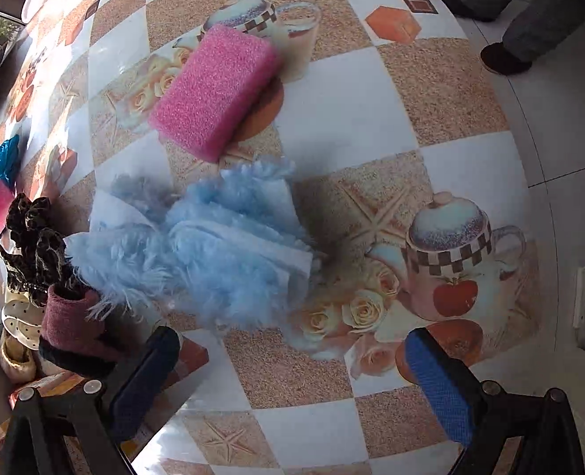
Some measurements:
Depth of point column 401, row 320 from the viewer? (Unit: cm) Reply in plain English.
Roughly 12.8 centimetres from the viewpoint.

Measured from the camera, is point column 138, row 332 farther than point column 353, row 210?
yes

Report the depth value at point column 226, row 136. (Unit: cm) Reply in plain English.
About 12.6 centimetres.

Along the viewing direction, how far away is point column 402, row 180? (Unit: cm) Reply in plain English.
I'd say 12.2 centimetres.

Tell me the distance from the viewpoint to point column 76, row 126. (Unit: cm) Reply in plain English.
About 15.2 centimetres from the camera.

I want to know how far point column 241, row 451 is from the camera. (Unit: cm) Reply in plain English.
Looks like 15.3 centimetres.

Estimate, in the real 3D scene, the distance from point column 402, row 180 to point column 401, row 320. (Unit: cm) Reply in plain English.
I get 7.0 centimetres.

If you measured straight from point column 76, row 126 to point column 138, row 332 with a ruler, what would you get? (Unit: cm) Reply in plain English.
It's about 16.7 centimetres.

